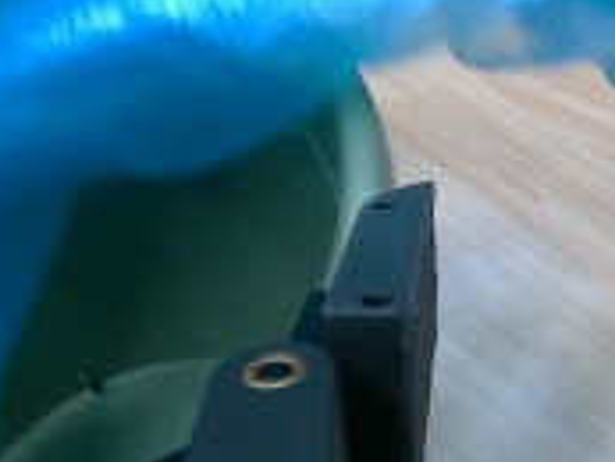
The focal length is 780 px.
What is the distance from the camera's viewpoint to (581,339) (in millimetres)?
332

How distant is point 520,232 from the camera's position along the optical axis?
0.38m

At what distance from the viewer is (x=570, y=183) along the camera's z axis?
389mm

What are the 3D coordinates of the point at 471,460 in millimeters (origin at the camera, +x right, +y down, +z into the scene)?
(67, 93, 308)

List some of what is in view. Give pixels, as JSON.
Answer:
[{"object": "bin", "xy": [225, 254]}, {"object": "bag", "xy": [62, 111]}]

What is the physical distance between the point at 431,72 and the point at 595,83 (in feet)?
0.33

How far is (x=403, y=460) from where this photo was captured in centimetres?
7.8

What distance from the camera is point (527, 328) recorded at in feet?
1.12

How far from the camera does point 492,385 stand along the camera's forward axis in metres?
0.33

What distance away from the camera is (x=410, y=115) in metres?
0.44

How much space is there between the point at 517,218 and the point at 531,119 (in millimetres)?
75

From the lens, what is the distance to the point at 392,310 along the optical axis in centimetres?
7.4

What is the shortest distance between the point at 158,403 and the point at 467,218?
0.17m

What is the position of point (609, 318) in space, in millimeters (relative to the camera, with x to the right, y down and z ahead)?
(138, 40, 336)
